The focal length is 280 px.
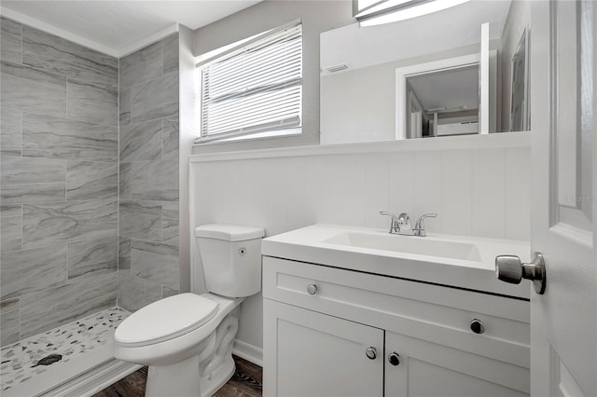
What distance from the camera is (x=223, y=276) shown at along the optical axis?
1621 mm

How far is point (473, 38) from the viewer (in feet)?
3.86

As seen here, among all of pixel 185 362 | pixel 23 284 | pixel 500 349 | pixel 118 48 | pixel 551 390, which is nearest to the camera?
pixel 551 390

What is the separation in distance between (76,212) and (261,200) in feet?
5.09

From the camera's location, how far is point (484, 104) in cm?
115

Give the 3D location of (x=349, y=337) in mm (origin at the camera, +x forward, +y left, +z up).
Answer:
(966, -173, -473)

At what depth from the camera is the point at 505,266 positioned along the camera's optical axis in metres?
0.47

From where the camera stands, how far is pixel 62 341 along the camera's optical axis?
1.94 meters

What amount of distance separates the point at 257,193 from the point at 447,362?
127 cm

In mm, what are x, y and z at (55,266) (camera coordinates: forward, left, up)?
(2084, 1778, -495)

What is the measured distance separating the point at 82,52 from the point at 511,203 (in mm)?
2945

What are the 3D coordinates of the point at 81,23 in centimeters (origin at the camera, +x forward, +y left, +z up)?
(199, 151, 122)

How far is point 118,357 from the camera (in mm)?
1173

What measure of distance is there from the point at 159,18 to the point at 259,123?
3.34 ft

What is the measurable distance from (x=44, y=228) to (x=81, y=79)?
1153 millimetres

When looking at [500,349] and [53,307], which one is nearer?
[500,349]

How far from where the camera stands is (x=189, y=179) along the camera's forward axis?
2.07 m

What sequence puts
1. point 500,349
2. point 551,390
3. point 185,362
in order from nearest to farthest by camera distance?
point 551,390 → point 500,349 → point 185,362

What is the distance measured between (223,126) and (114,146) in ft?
3.63

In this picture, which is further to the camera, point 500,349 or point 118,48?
point 118,48

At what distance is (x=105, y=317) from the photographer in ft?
7.52

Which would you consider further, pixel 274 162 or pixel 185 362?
pixel 274 162

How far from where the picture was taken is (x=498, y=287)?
75 centimetres
